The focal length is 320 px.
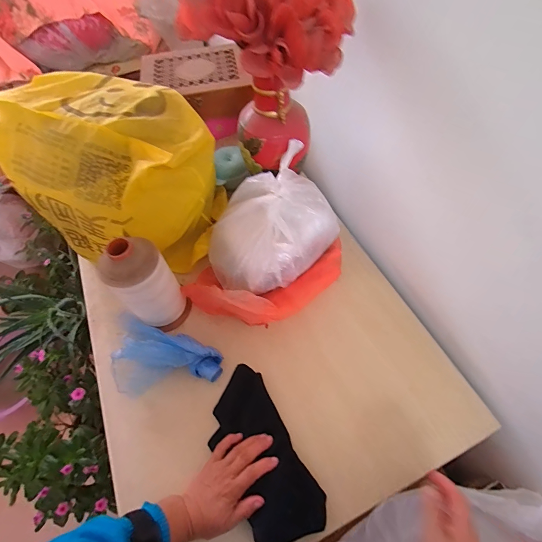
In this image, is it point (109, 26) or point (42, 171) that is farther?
point (109, 26)

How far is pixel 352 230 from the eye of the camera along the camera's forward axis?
2.524 ft

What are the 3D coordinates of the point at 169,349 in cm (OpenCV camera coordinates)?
(-17.5, 13.5, 54.8)

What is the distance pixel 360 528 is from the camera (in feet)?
1.81

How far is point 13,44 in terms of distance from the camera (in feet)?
4.09

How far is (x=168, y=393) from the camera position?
556mm

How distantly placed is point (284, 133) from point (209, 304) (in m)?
0.35

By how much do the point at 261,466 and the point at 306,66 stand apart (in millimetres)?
574

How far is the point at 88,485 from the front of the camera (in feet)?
2.57

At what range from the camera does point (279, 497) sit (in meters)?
0.45

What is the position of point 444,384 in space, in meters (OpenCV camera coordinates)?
(0.282, 0.185, 0.516)

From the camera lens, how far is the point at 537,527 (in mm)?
472

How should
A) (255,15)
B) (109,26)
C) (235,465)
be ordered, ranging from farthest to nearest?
(109,26), (235,465), (255,15)

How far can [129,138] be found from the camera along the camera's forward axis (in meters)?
0.53

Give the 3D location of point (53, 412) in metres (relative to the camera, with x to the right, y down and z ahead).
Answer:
(-0.669, 0.436, 0.978)

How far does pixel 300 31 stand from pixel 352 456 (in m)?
0.62

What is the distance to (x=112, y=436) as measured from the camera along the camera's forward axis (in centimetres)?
52.9

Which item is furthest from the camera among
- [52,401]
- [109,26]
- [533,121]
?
[109,26]

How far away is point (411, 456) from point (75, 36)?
1650 millimetres

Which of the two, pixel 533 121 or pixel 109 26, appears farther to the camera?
pixel 109 26

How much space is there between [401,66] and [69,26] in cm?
120.6

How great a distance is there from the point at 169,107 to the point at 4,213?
132.2 centimetres

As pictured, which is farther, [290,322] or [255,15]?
[290,322]
